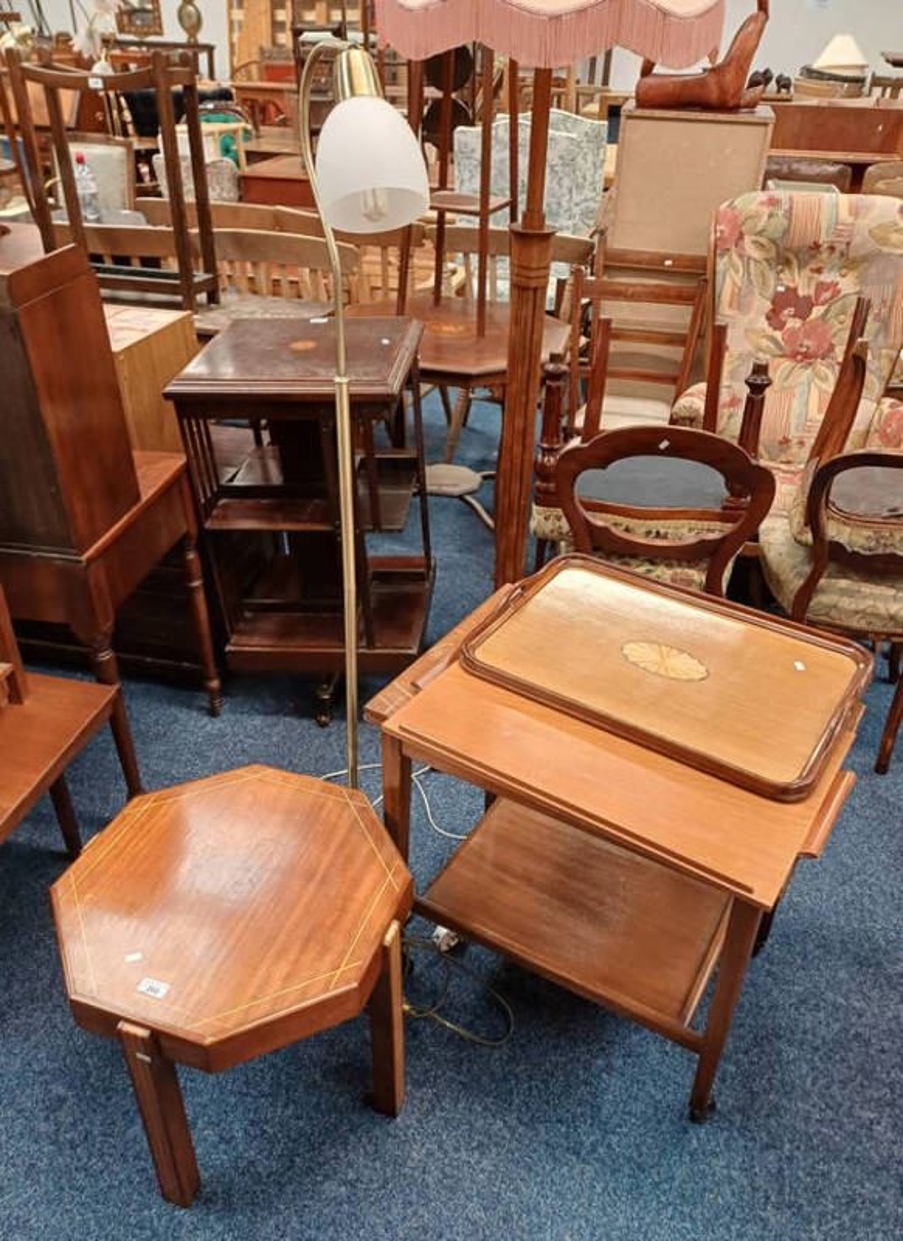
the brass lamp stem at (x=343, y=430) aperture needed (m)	0.02
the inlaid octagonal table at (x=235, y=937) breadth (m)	0.49
